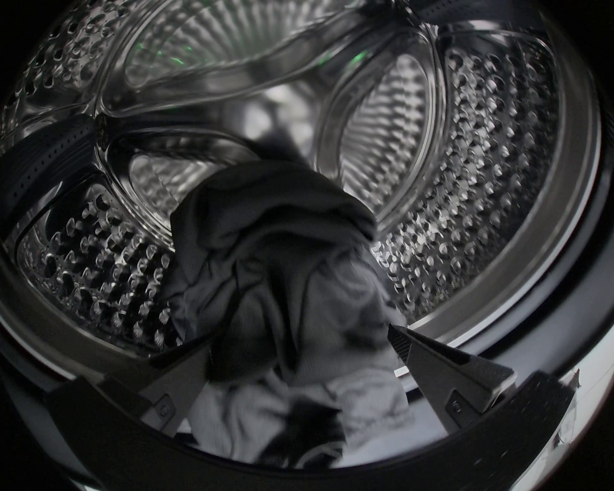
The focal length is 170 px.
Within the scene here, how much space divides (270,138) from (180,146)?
10.4 cm

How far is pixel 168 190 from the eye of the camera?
18.1cm

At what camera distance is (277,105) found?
12.7cm

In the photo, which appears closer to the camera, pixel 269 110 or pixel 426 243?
pixel 269 110

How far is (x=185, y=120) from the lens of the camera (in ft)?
0.396

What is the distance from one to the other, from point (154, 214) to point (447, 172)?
1.502 feet

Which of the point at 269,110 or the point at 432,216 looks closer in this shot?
the point at 269,110

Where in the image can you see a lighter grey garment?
(358, 384)

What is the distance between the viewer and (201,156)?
155 mm

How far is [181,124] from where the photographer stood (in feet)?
0.403

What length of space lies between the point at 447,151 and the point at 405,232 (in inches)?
5.99

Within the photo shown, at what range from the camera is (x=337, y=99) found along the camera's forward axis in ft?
0.427

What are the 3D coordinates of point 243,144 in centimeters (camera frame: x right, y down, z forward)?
(-6.6, -10.6, 15.1)

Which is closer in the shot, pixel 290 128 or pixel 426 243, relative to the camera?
pixel 290 128

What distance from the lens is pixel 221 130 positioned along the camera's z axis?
137 millimetres

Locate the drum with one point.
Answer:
(486,160)

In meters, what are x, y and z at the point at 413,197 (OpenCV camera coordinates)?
(0.186, -0.084, 0.251)

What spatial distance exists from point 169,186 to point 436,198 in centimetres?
39.0

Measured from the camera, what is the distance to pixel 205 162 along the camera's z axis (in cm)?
16.2

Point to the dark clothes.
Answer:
(281, 256)
